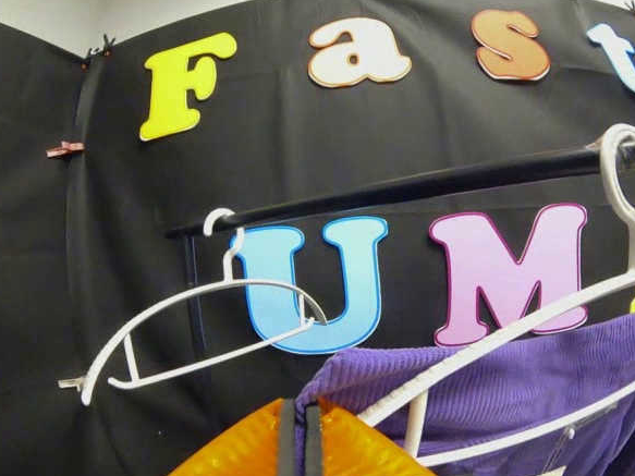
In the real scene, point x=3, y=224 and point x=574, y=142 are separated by 1390 millimeters, point to point.
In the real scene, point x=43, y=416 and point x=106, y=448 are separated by 264 millimeters, point to point.
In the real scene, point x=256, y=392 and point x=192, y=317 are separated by 410 millimeters, point to point.
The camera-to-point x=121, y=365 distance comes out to 817 millimeters.
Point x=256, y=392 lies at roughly 761 millimeters from the camera.
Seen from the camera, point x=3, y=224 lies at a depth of 610 millimeters.
